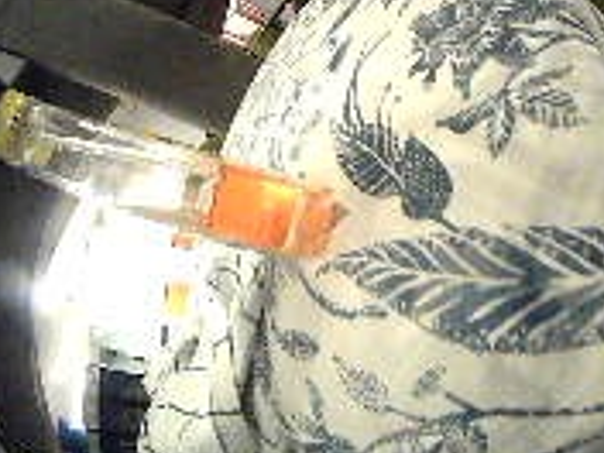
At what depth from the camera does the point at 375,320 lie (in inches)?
3.55

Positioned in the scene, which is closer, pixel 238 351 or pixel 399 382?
pixel 399 382

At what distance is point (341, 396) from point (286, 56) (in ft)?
1.49

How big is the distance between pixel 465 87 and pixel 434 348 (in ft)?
0.30

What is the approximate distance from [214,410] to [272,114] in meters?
0.31

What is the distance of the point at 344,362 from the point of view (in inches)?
4.01

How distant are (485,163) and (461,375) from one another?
0.207ft

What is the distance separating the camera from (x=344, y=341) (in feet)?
0.34

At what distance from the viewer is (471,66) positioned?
0.07m

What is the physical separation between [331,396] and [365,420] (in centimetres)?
2.4

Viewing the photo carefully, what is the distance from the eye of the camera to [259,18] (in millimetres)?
4260

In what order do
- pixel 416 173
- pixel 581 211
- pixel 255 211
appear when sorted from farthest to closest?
pixel 255 211, pixel 416 173, pixel 581 211

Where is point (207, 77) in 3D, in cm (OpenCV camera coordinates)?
(-68.1, -93.3, 157.4)

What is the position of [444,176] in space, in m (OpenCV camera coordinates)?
(0.046, -0.016, 0.074)

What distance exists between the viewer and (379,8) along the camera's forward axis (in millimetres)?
149

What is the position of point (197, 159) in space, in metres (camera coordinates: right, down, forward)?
(-0.043, -0.025, 0.104)

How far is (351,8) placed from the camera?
202 millimetres

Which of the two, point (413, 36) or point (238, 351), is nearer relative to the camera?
point (413, 36)

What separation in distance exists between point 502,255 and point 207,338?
298 millimetres

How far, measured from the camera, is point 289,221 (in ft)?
0.39

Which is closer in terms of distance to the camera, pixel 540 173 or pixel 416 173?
pixel 540 173

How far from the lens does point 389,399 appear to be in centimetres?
7.7

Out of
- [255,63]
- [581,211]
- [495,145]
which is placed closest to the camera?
[581,211]
